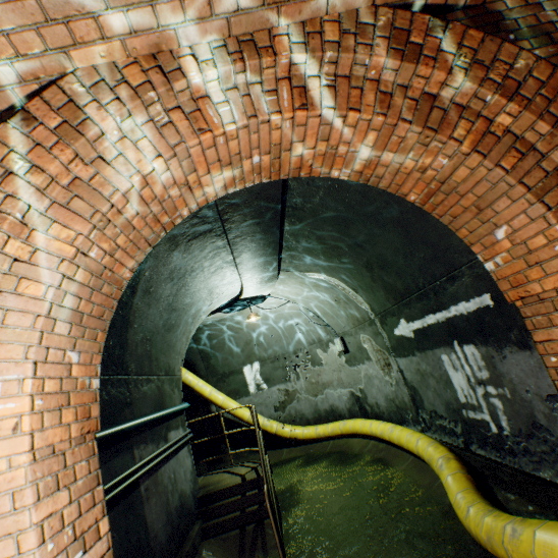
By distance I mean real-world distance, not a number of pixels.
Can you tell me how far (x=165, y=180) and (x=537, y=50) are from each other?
2.64 m

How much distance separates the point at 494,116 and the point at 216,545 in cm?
641

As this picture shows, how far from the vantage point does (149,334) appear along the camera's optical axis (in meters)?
4.85

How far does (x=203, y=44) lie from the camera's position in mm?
2068

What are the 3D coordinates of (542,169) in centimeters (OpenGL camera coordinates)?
(161, 66, -203)

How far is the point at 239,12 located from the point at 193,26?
28cm

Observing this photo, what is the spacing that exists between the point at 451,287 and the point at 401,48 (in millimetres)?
3007

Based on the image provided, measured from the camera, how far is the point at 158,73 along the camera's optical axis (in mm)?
2005

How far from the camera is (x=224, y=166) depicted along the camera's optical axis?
2411 mm

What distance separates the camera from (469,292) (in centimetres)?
393

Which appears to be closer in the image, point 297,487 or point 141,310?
point 141,310

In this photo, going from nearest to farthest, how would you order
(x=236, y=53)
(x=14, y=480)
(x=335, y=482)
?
1. (x=14, y=480)
2. (x=236, y=53)
3. (x=335, y=482)

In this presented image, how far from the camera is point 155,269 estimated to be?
423cm

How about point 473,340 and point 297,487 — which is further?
point 297,487

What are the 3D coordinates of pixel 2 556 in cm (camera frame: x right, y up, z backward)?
(-126, -127, -142)

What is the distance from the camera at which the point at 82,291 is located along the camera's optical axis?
202cm

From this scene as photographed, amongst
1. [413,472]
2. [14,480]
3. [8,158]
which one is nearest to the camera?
[14,480]

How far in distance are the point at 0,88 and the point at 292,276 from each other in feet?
20.5

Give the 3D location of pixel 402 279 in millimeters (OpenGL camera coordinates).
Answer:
(1966, -21, -5196)

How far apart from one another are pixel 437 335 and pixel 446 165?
3.41m

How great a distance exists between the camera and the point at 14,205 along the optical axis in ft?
5.73

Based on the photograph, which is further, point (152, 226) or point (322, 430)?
point (322, 430)

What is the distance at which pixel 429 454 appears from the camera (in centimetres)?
524
